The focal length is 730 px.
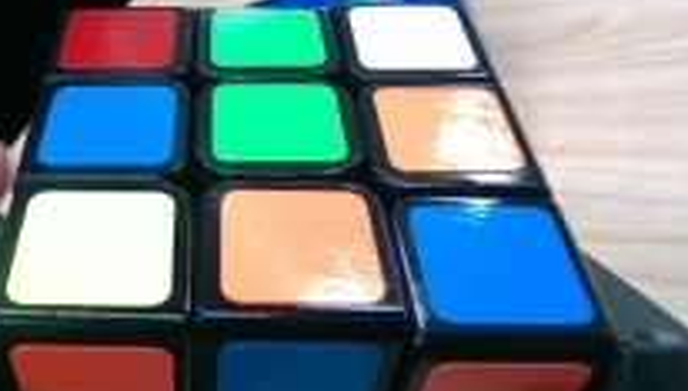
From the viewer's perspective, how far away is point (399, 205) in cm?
7.9

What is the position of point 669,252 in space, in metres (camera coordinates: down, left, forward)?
(0.017, -0.091, 0.230)

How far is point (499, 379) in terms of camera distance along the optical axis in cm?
7.4

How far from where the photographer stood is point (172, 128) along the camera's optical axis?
82 mm

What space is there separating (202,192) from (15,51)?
1.152 m

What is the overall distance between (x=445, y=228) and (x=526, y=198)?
0.44 inches

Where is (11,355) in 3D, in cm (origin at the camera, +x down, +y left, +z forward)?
(1.5, 3.1, 6.3)

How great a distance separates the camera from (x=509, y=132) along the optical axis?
0.298ft

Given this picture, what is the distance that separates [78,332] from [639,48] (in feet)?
0.878

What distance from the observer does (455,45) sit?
10.1 centimetres

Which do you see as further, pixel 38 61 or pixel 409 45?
pixel 38 61

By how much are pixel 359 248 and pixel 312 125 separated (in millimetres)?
19

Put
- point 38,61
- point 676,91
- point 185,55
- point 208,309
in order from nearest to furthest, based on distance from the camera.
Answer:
1. point 208,309
2. point 185,55
3. point 676,91
4. point 38,61

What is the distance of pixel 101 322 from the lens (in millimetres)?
63

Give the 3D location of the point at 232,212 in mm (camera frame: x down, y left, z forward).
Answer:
(2, 12, 74)

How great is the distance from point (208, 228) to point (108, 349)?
16 millimetres

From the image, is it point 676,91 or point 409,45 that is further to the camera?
point 676,91

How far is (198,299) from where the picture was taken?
6.6cm

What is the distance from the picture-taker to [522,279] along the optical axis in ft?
0.249

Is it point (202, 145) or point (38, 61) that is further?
point (38, 61)

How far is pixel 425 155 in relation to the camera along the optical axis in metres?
0.085

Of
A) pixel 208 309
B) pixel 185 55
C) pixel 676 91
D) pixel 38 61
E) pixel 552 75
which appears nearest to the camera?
pixel 208 309
